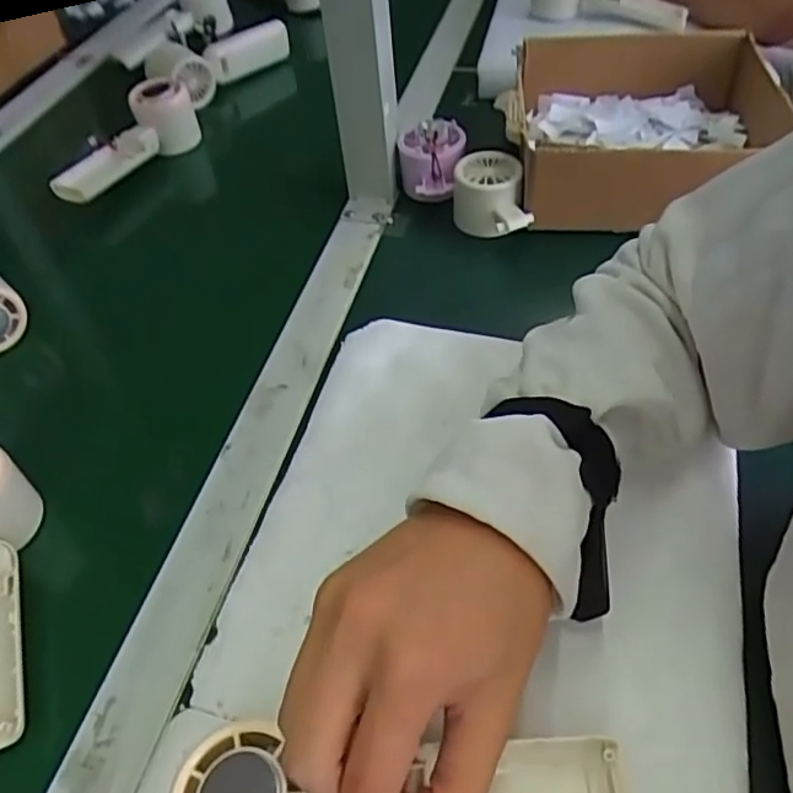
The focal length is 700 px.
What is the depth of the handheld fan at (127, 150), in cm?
65.1
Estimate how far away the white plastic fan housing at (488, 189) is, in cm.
55.9
